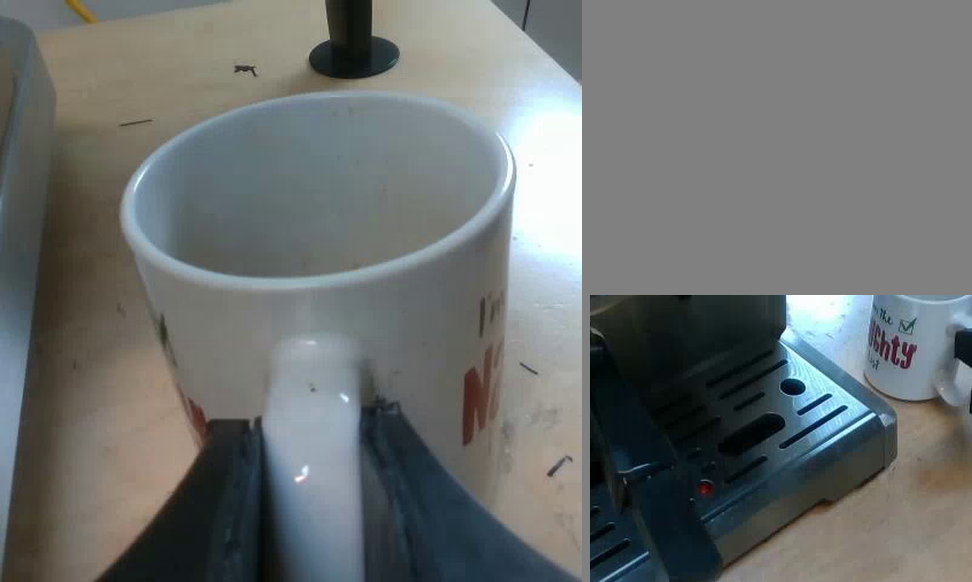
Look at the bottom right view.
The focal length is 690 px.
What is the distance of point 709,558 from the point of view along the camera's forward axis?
0.238 meters

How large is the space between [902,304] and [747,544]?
0.717 feet

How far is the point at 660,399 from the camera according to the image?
49.0 cm

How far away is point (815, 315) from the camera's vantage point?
26.46 inches

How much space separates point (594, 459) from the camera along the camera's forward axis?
1.464 ft

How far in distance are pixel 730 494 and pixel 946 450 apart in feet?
0.680

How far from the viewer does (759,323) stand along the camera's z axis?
53.3 centimetres

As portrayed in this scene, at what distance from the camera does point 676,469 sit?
26.3 centimetres

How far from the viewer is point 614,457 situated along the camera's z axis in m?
0.261

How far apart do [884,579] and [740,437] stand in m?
0.137

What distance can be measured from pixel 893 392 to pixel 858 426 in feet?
0.381

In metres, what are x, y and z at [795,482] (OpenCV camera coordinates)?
(0.010, 0.029, 0.456)

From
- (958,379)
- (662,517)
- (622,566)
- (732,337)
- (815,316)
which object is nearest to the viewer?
(662,517)

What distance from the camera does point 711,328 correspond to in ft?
1.636

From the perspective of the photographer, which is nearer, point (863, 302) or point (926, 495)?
point (926, 495)

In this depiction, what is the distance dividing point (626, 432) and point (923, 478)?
318 mm

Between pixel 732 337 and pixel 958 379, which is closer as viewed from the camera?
pixel 732 337

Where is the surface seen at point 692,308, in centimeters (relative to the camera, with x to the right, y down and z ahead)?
(-5.9, -8.6, 47.2)

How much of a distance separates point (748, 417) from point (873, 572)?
137 millimetres

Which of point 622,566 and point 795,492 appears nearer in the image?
point 622,566

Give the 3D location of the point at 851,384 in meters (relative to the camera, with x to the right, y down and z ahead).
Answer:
(0.052, -0.040, 0.526)

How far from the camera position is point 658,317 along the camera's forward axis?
17.88 inches

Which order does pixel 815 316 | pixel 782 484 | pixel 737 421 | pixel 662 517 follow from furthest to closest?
pixel 815 316
pixel 737 421
pixel 782 484
pixel 662 517
